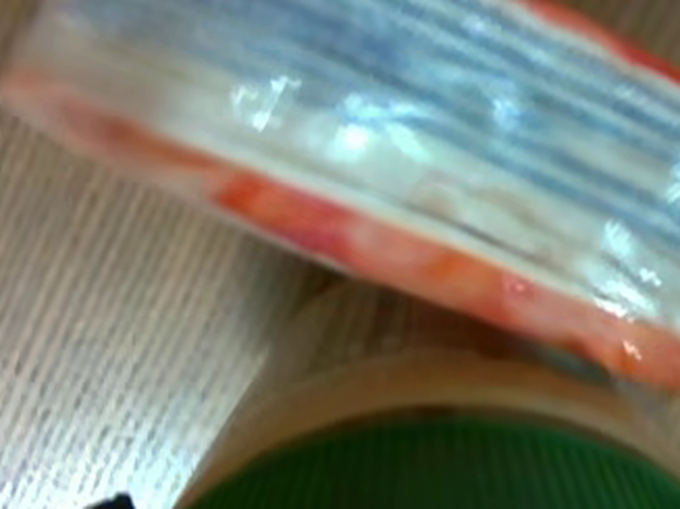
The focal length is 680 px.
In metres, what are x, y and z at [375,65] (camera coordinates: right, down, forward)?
(0.006, -0.028, 0.102)

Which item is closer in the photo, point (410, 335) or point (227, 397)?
point (410, 335)

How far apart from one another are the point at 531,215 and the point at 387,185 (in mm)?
23

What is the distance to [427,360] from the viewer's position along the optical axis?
9.0 cm

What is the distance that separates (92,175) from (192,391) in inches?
1.64

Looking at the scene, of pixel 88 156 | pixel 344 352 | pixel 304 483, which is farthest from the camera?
pixel 88 156

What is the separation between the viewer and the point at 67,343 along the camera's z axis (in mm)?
132

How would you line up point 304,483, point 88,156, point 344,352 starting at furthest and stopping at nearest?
point 88,156, point 344,352, point 304,483

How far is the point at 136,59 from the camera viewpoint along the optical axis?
10.8cm

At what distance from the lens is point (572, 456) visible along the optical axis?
0.07 meters

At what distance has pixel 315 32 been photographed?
0.335ft

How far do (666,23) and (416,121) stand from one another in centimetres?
4.3

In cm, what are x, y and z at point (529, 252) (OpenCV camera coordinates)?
(3.0, 0.0, 10.4)

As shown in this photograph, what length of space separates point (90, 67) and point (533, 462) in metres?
0.09

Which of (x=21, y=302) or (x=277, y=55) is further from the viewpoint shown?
(x=21, y=302)

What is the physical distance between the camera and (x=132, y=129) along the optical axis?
11.1 centimetres

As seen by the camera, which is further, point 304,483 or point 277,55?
point 277,55

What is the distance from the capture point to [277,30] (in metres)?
0.10

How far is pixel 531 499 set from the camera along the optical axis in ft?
0.20

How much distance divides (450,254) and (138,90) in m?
0.05

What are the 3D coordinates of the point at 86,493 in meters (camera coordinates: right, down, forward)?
(-0.048, 0.047, 0.139)

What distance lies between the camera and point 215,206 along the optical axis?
114 millimetres

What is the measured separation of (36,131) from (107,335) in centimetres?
3.6
